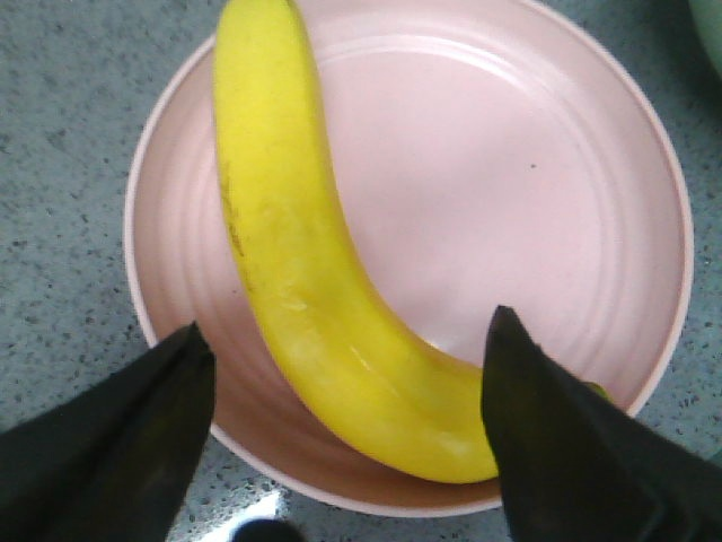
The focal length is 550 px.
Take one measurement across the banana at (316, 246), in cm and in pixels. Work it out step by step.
True size ≈ 15.4 cm
Endpoints: (215, 46), (435, 480)
Size in pixels = √((435 - 215)² + (480 - 46)²) = 487 px
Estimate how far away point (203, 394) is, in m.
0.104
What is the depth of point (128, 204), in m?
0.182
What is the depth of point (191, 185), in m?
0.197
